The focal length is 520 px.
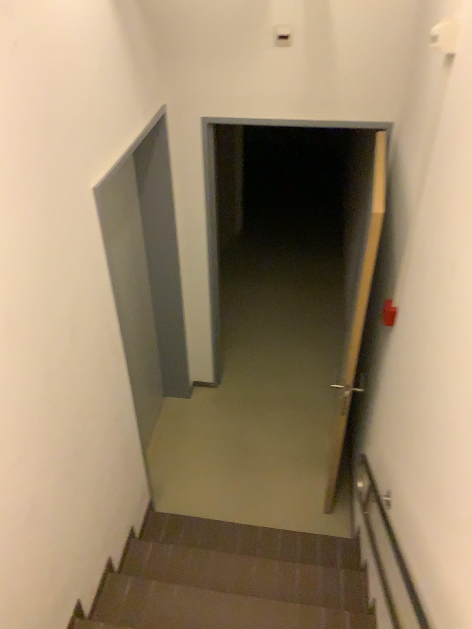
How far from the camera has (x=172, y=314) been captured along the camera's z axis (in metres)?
3.49

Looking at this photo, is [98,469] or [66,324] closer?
[66,324]

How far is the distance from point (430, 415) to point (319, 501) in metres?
1.85

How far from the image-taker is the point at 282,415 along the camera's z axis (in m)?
3.79

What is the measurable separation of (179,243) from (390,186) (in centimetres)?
128

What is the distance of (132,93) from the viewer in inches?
88.1

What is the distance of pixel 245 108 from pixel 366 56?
2.07 ft

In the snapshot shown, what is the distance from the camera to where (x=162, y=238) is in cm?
316

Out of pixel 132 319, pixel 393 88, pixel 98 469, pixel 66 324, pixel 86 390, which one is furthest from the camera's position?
pixel 132 319

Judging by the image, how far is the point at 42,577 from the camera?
1.71 m

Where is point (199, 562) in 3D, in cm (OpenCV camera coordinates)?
(-18, 124, 256)

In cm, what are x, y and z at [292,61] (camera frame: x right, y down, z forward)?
(28, -121, 258)

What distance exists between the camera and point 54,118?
5.12ft

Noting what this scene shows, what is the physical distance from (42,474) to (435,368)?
125 cm

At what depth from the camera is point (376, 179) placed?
2252 mm

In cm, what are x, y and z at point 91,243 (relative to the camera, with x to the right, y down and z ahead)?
(-52, -23, 191)

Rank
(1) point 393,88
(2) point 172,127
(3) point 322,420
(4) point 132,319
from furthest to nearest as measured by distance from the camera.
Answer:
(3) point 322,420 > (4) point 132,319 > (2) point 172,127 > (1) point 393,88

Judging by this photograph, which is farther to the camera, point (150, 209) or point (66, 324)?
point (150, 209)

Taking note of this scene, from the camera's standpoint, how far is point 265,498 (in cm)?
325

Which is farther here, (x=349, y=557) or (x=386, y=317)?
(x=349, y=557)

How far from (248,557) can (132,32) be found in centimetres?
249

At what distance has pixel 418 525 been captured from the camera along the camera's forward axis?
1594 mm

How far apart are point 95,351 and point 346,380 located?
122 cm
